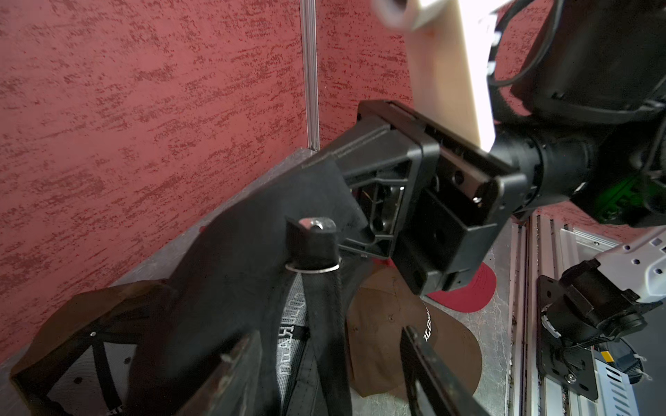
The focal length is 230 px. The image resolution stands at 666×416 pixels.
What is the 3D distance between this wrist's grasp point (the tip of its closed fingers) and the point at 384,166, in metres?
0.074

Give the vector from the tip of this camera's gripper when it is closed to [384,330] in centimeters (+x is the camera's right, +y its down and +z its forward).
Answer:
(7.5, 10.9, 22.5)

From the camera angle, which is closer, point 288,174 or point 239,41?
point 288,174

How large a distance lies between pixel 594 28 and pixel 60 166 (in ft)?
1.986

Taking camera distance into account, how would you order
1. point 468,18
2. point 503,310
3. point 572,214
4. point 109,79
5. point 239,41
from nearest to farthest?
point 468,18 → point 109,79 → point 503,310 → point 239,41 → point 572,214

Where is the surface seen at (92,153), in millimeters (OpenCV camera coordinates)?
(-402, -84, 395)

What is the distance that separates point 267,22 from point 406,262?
0.684m

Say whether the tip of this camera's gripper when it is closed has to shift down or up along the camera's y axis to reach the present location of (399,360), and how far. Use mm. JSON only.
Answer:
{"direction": "down", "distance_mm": 148}

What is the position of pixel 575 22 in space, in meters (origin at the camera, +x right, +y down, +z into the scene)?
(0.113, -0.079, 0.107)

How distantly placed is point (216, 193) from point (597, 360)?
838 millimetres

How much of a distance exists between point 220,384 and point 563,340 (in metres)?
0.555

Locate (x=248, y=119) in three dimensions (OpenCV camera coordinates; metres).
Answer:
(-0.223, -0.224, 0.639)

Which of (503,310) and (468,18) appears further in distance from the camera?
(503,310)

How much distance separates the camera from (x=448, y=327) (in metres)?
0.399

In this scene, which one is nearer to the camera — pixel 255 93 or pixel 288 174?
pixel 288 174

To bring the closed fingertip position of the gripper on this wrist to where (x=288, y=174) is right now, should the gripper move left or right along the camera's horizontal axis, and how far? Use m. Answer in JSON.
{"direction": "left", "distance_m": 0.018}

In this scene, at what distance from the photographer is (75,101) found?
0.357m

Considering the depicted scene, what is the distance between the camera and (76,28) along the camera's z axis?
0.333m

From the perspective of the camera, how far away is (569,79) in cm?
11.4

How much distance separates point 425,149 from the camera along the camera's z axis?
111 millimetres

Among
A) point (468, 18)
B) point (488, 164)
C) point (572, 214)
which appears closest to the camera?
point (468, 18)

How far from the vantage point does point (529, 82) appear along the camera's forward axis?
0.423 feet

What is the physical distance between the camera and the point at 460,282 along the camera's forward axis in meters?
0.128

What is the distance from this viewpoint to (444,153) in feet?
0.393

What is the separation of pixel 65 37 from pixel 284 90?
1.544 feet

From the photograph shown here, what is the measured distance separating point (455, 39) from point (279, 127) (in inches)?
28.50

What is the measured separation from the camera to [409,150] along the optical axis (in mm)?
111
